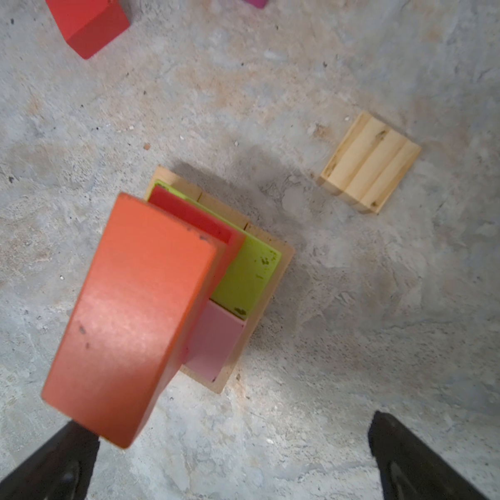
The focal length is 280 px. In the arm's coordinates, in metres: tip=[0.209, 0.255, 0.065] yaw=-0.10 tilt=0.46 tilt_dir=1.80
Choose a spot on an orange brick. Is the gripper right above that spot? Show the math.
Orange brick: at (132, 312)
Spot straight below the gripper: (245, 368)
Gap right in the image ≈ -0.022 m
Gap up in the image ≈ 0.041 m
Image right, in the arm's axes = (cos(yaw), sin(yaw)) = (cos(-0.10), sin(-0.10)) = (0.995, -0.100)
Image up, in the arm's axes = (-sin(yaw), cos(yaw)) = (0.100, 0.995)
Move = gap right × image right + gap up × image up = -0.022 × (0.995, -0.100) + 0.041 × (0.100, 0.995) = (-0.018, 0.043) m
Goal = tip + move = (0.209, 0.255) + (-0.018, 0.043) = (0.191, 0.298) m
Distance to move = √((-0.018)² + 0.043²) = 0.047 m
Lined up (within 0.02 m)? 0.047 ≥ 0.02, so no
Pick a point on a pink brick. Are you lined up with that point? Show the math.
Pink brick: at (214, 342)
Spot straight below the gripper: (245, 368)
Gap right in the image ≈ -0.010 m
Gap up in the image ≈ 0.021 m
Image right, in the arm's axes = (cos(yaw), sin(yaw)) = (cos(-0.10), sin(-0.10)) = (0.995, -0.100)
Image up, in the arm's axes = (-sin(yaw), cos(yaw)) = (0.100, 0.995)
Move = gap right × image right + gap up × image up = -0.010 × (0.995, -0.100) + 0.021 × (0.100, 0.995) = (-0.008, 0.022) m
Goal = tip + move = (0.209, 0.255) + (-0.008, 0.022) = (0.201, 0.277) m
Distance to move = √((-0.008)² + 0.022²) = 0.023 m
Lined up (within 0.02 m)? 0.023 ≥ 0.02, so no
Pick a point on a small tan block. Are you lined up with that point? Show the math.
Small tan block: at (369, 168)
Spot straight below the gripper: (245, 368)
Gap right in the image ≈ 0.055 m
Gap up in the image ≈ 0.090 m
Image right, in the arm's axes = (cos(yaw), sin(yaw)) = (cos(-0.10), sin(-0.10)) = (0.995, -0.100)
Image up, in the arm's axes = (-sin(yaw), cos(yaw)) = (0.100, 0.995)
Move = gap right × image right + gap up × image up = 0.055 × (0.995, -0.100) + 0.090 × (0.100, 0.995) = (0.064, 0.084) m
Goal = tip + move = (0.209, 0.255) + (0.064, 0.084) = (0.273, 0.339) m
Distance to move = √(0.064² + 0.084²) = 0.106 m
Lined up (within 0.02 m)? 0.106 ≥ 0.02, so no
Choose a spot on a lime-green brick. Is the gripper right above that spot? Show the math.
Lime-green brick: at (246, 276)
Spot straight below the gripper: (245, 368)
Gap right in the image ≈ 0.003 m
Gap up in the image ≈ 0.047 m
Image right, in the arm's axes = (cos(yaw), sin(yaw)) = (cos(-0.10), sin(-0.10)) = (0.995, -0.100)
Image up, in the arm's axes = (-sin(yaw), cos(yaw)) = (0.100, 0.995)
Move = gap right × image right + gap up × image up = 0.003 × (0.995, -0.100) + 0.047 × (0.100, 0.995) = (0.008, 0.046) m
Goal = tip + move = (0.209, 0.255) + (0.008, 0.046) = (0.217, 0.301) m
Distance to move = √(0.008² + 0.046²) = 0.047 m
Lined up (within 0.02 m)? 0.047 ≥ 0.02, so no
